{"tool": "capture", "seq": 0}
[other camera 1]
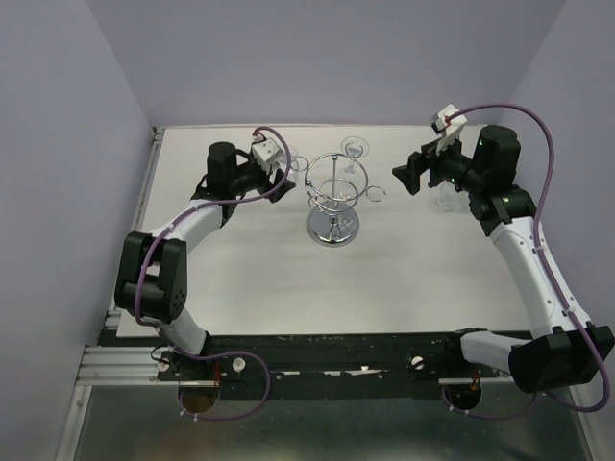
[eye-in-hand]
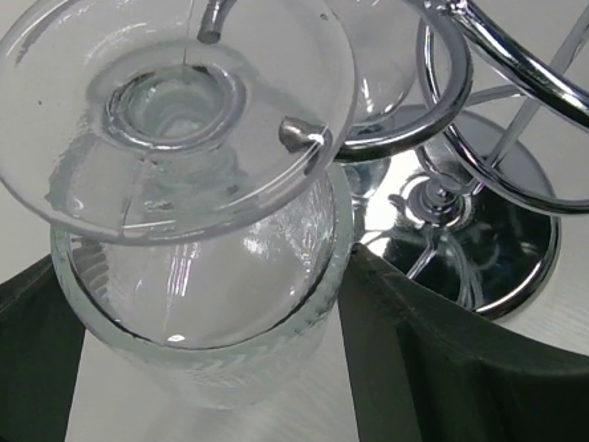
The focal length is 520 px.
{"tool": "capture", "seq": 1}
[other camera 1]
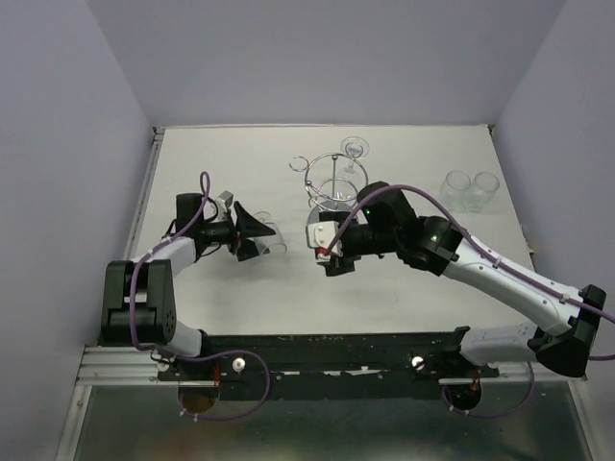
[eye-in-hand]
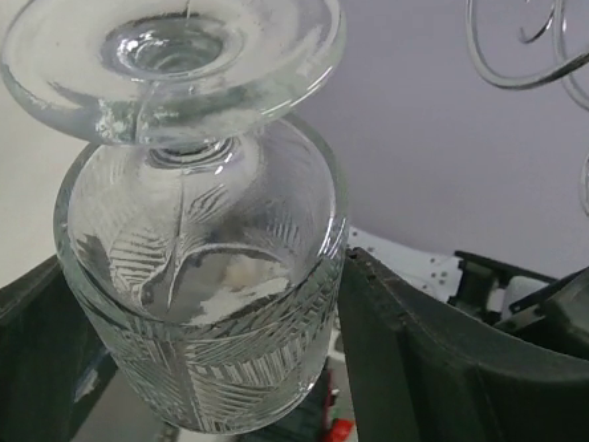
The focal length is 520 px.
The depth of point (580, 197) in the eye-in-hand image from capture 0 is 335mm.
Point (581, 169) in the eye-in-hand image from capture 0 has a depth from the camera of 343mm.
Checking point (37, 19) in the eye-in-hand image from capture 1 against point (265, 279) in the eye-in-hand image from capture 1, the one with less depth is point (37, 19) in the eye-in-hand image from capture 1.
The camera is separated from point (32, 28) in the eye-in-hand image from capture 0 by 78mm.
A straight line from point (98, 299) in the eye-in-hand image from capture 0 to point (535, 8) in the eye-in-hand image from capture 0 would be 402mm long.
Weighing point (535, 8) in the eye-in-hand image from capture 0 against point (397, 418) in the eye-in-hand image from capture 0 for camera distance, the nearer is point (397, 418) in the eye-in-hand image from capture 0.
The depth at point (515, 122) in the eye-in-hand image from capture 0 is 212mm.
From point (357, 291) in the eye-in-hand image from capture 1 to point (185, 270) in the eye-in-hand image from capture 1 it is 39mm.
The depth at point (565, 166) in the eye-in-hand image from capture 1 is 861mm.
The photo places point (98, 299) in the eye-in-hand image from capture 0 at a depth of 102mm.
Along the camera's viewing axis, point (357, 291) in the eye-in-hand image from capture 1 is 120mm out.
